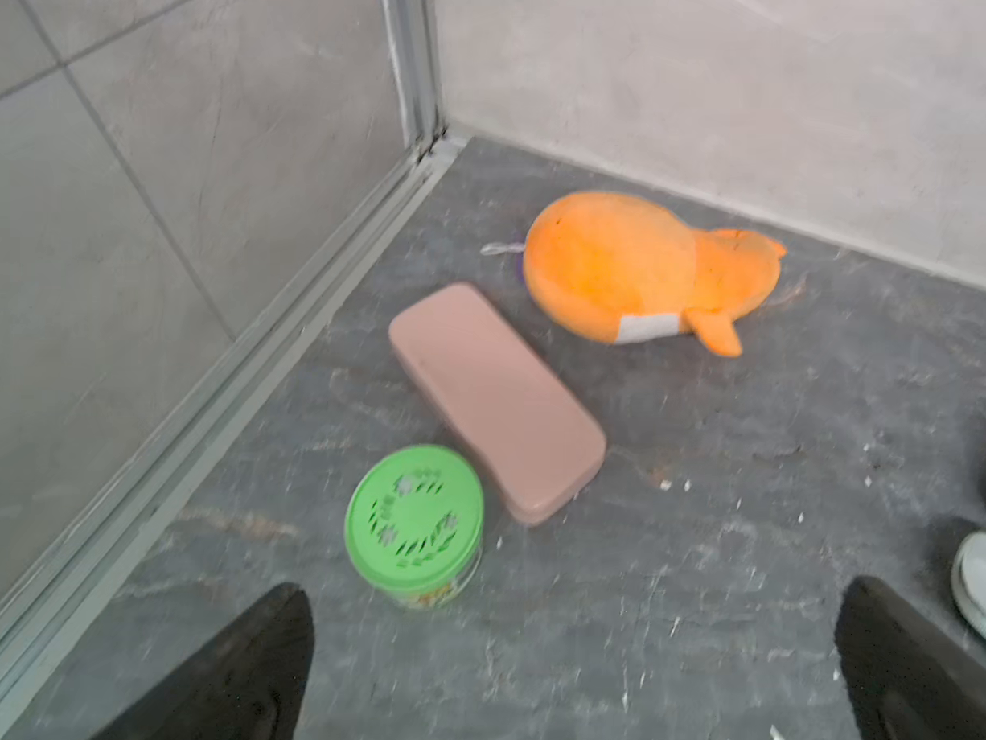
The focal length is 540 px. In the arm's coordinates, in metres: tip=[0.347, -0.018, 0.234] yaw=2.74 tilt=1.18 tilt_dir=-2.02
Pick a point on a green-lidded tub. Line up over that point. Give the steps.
Green-lidded tub: pixel (413, 520)
Where the gripper would land: (525, 737)
Gap right in the image ≈ -0.063 m
Gap up in the image ≈ 0.079 m
Image right, in the arm's axes = (cos(yaw), sin(yaw)) = (cos(2.74), sin(2.74)) = (-0.920, 0.391)
Image up, in the arm's axes = (-sin(yaw), cos(yaw)) = (-0.391, -0.920)
Move = gap right * image right + gap up * image up = -0.063 * (-0.920, 0.391) + 0.079 * (-0.391, -0.920) = (0.027, -0.097) m
New position = tip + move = (0.347, -0.018) + (0.027, -0.097) = (0.374, -0.115) m
Length of the move = sqrt(0.027^2 + (-0.097)^2) = 0.101 m
Lined up before the move (within 0.02 m)? 0.101 >= 0.02, so no
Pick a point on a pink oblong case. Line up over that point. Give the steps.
Pink oblong case: pixel (494, 400)
Where the gripper would land: (525, 737)
Gap right in the image ≈ -0.029 m
Gap up in the image ≈ 0.158 m
Image right, in the arm's axes = (cos(yaw), sin(yaw)) = (cos(2.74), sin(2.74)) = (-0.920, 0.391)
Image up, in the arm's axes = (-sin(yaw), cos(yaw)) = (-0.391, -0.920)
Move = gap right * image right + gap up * image up = -0.029 * (-0.920, 0.391) + 0.158 * (-0.391, -0.920) = (-0.035, -0.157) m
New position = tip + move = (0.347, -0.018) + (-0.035, -0.157) = (0.312, -0.175) m
Length of the move = sqrt((-0.035)^2 + (-0.157)^2) = 0.161 m
Lined up before the move (within 0.02 m)? 0.161 >= 0.02, so no
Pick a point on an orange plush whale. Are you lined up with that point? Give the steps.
Orange plush whale: pixel (641, 270)
Where the gripper would land: (525, 737)
Gap right in the image ≈ 0.061 m
Gap up in the image ≈ 0.227 m
Image right, in the arm's axes = (cos(yaw), sin(yaw)) = (cos(2.74), sin(2.74)) = (-0.920, 0.391)
Image up, in the arm's axes = (-sin(yaw), cos(yaw)) = (-0.391, -0.920)
Move = gap right * image right + gap up * image up = 0.061 * (-0.920, 0.391) + 0.227 * (-0.391, -0.920) = (-0.145, -0.185) m
New position = tip + move = (0.347, -0.018) + (-0.145, -0.185) = (0.202, -0.203) m
Length of the move = sqrt((-0.145)^2 + (-0.185)^2) = 0.235 m
Lined up (within 0.02 m)? 0.235 >= 0.02, so no
